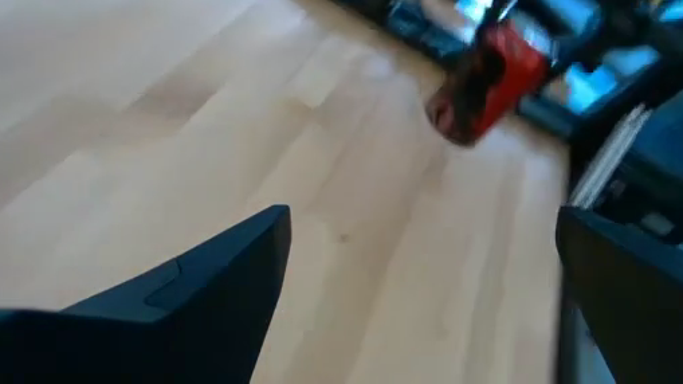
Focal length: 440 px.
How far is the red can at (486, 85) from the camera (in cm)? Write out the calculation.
Real size ≈ 13.2 cm
Edges: (441, 134), (536, 33)
Size in pixels = √((536 - 441)² + (134 - 33)²) = 139 px
Depth = focal length · real size / size in pixels = 440 · 13.2 / 139 = 41.8 cm
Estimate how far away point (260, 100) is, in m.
0.462
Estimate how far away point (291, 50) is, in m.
0.521
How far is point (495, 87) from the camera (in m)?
0.394
